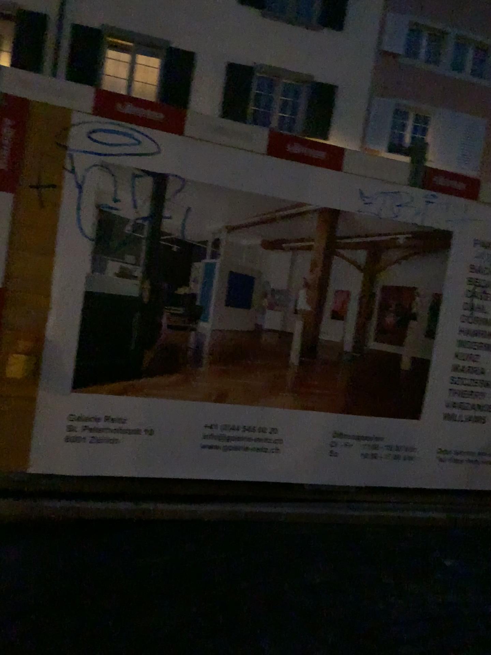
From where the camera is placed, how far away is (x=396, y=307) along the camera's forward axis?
358 cm

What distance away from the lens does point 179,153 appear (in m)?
3.13

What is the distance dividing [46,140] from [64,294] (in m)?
0.83

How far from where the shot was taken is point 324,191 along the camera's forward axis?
3.38 metres

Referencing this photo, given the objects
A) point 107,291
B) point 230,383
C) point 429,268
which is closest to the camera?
point 107,291

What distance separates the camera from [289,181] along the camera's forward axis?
331 centimetres

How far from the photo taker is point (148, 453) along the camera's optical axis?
323 cm

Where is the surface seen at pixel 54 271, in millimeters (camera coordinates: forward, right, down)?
(2973, -1047, -269)

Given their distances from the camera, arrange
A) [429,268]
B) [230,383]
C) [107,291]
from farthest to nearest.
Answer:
[429,268] → [230,383] → [107,291]

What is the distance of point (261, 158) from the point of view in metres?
3.28

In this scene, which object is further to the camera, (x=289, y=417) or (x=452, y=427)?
(x=452, y=427)

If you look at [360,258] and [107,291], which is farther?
[360,258]

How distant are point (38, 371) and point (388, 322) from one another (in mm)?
2185

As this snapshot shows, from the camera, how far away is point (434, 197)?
3607mm

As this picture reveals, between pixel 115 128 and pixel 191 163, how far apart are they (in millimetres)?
470

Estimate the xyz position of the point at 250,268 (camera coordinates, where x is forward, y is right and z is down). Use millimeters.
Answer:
(3285, 37, -313)

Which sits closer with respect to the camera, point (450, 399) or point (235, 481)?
point (235, 481)

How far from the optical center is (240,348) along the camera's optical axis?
3326 millimetres

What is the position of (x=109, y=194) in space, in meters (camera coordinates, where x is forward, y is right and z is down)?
(3.02, -0.75, -0.70)

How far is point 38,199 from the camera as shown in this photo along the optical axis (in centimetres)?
290

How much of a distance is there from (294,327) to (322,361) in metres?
0.29

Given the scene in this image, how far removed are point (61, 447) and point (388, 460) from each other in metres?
2.13

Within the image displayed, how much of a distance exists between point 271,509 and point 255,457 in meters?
0.32
